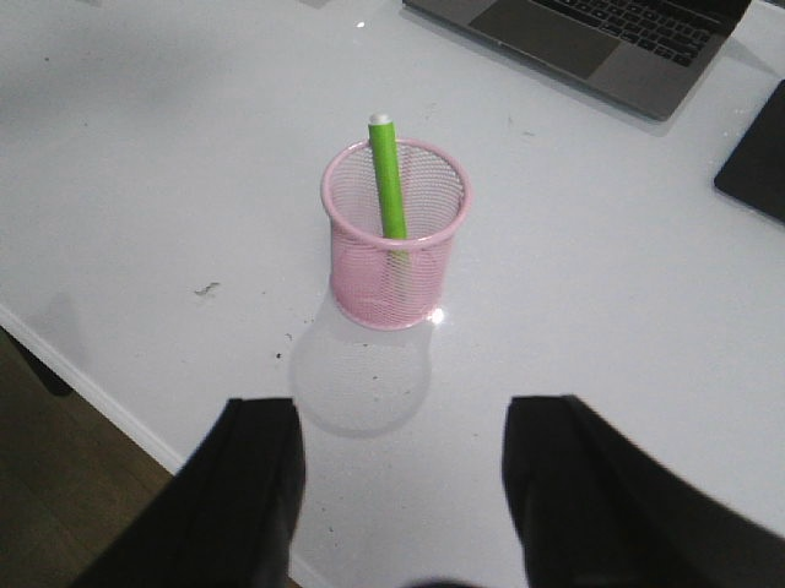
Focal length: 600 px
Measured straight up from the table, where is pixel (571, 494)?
27.3 cm
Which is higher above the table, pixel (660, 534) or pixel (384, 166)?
Pixel (660, 534)
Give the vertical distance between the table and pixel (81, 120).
0.0 cm
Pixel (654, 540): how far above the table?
28.3 cm
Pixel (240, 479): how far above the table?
26.8 cm
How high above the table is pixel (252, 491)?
27.0 cm
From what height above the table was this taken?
35.9 cm
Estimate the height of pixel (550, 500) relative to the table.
27.3 cm
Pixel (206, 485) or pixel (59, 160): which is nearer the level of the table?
Pixel (59, 160)
